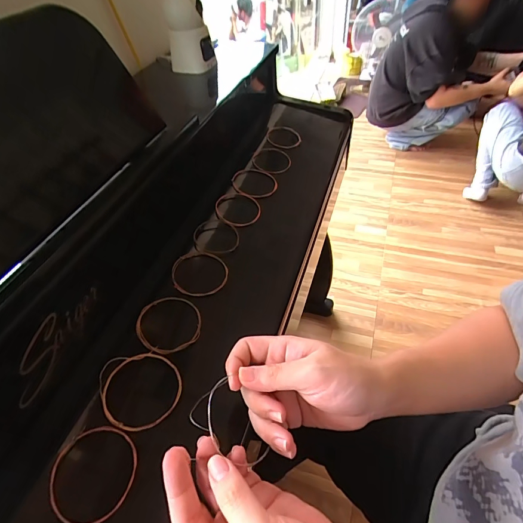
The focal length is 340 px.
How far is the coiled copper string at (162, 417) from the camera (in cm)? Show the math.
Endpoints: (99, 392), (182, 392)
Physical span: about 8.2 cm
Span in pixels = 182 - 99 = 83 px
Depth = focal length * physical span / span in pixels = 340 * 8.2 / 83 = 33.6 cm
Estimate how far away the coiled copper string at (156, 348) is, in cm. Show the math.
Endpoints: (135, 325), (201, 324)
Physical span: about 7.7 cm
Span in pixels = sqrt((201 - 135)^2 + (325 - 324)^2) = 66 px
Depth = focal length * physical span / span in pixels = 340 * 7.7 / 66 = 39.7 cm
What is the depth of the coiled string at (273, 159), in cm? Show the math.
Endpoints: (251, 160), (291, 161)
Physical span: about 7.1 cm
Span in pixels = sqrt((291 - 251)^2 + (161 - 160)^2) = 40 px
Depth = focal length * physical span / span in pixels = 340 * 7.1 / 40 = 60.4 cm
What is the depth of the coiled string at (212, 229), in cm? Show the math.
Endpoints: (192, 238), (239, 238)
Physical span: about 6.7 cm
Span in pixels = 239 - 192 = 47 px
Depth = focal length * physical span / span in pixels = 340 * 6.7 / 47 = 48.5 cm
